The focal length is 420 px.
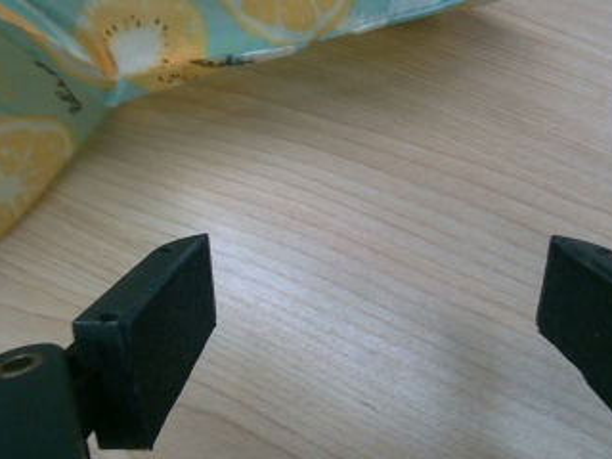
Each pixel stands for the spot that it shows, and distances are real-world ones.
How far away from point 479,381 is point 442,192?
6.4 cm

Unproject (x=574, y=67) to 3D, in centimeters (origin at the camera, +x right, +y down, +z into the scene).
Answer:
(11.5, -6.9, 16.8)

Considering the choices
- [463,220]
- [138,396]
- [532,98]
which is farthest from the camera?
[532,98]

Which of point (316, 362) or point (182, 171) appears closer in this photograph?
point (316, 362)

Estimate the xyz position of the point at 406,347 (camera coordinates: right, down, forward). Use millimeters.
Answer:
(30, 35, 122)

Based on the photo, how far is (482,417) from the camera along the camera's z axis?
0.112 metres

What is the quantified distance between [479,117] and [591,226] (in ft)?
0.190

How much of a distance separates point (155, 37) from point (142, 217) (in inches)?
2.56

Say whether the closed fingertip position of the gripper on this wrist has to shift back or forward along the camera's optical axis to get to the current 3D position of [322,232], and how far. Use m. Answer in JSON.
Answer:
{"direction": "forward", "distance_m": 0.030}

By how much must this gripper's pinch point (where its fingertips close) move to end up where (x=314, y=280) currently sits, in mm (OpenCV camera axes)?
(-15, 10, 23)

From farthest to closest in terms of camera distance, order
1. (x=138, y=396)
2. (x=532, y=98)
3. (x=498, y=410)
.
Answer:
(x=532, y=98) > (x=498, y=410) > (x=138, y=396)

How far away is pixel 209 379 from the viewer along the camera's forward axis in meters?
0.123

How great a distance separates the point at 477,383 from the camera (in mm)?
116

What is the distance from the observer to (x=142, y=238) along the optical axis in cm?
14.5

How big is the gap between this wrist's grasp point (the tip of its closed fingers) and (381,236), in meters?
0.029

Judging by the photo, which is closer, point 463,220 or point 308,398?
point 308,398

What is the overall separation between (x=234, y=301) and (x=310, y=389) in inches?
1.41

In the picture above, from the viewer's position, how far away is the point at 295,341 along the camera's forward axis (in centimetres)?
12.6

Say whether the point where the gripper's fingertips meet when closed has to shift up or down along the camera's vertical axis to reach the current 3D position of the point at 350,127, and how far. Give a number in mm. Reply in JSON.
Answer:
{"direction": "up", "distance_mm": 46}

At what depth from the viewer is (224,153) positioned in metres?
0.158

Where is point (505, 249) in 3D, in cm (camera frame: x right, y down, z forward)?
(6.7, 0.7, 13.4)

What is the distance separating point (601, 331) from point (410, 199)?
3.18 inches

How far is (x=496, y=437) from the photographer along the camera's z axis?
0.110 m

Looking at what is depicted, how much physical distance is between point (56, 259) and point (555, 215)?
0.170m

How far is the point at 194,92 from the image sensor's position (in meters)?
0.173

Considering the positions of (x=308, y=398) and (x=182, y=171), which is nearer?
(x=308, y=398)

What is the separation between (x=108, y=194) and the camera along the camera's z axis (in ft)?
0.504
